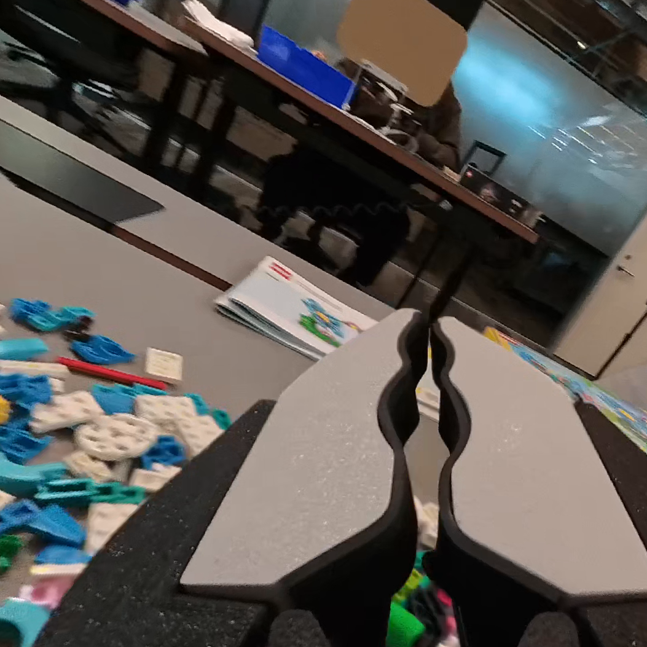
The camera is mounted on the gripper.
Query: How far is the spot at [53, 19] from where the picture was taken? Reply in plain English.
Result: The spot at [53, 19] appears at a camera distance of 167.6 cm.
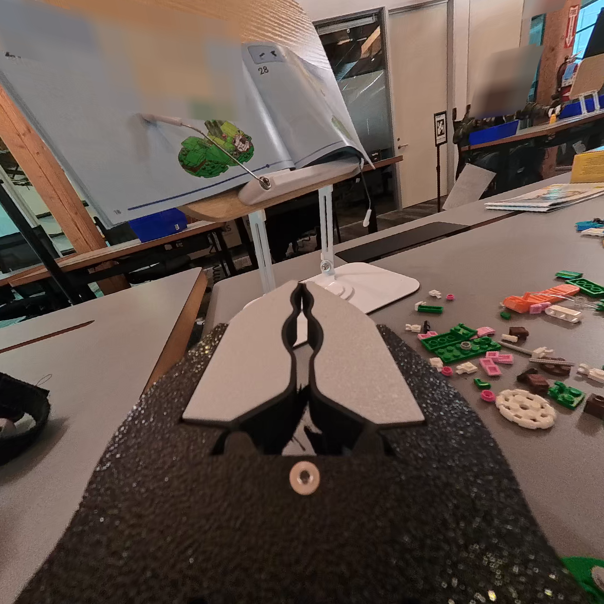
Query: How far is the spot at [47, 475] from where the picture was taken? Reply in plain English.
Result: The spot at [47, 475] appears at a camera distance of 14.5 cm.
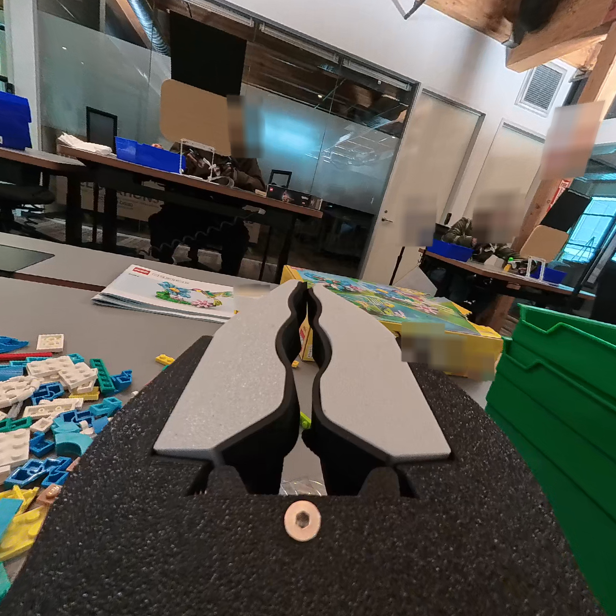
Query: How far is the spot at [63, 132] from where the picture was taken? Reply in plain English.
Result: The spot at [63, 132] appears at a camera distance of 308.5 cm.
